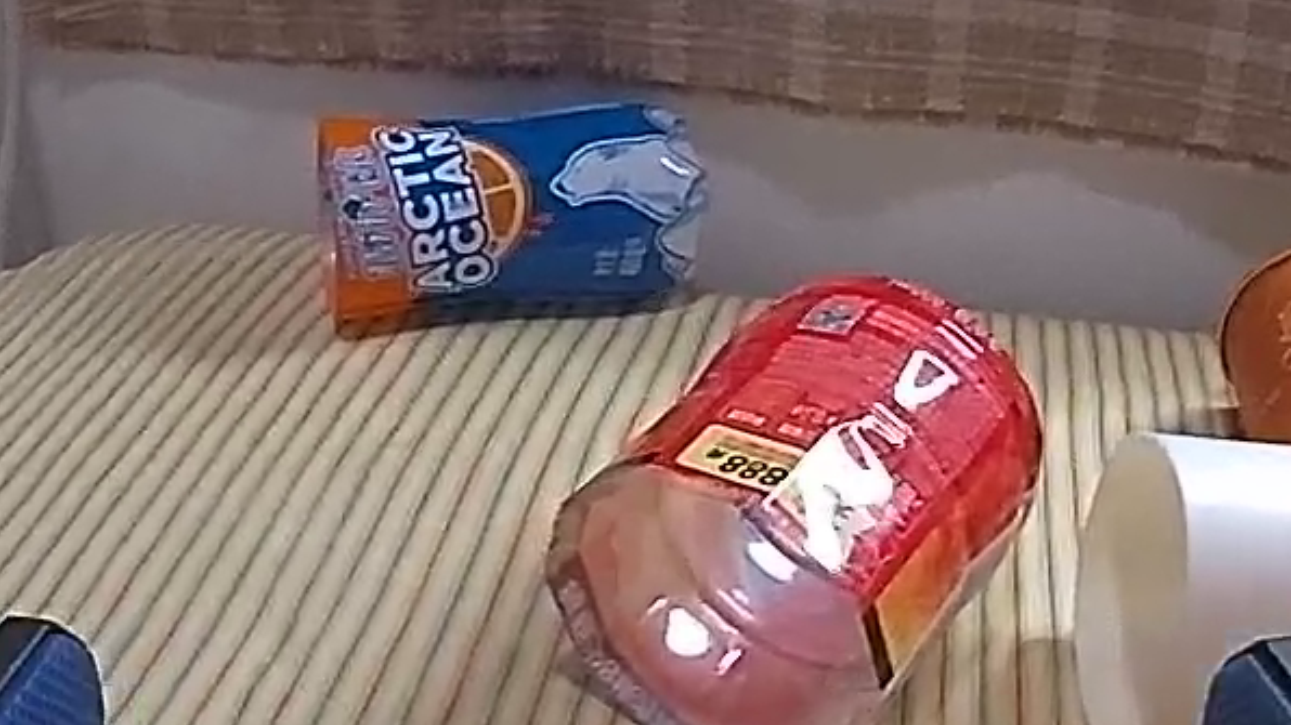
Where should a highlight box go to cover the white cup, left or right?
Right.

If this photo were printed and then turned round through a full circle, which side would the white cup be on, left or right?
Right.

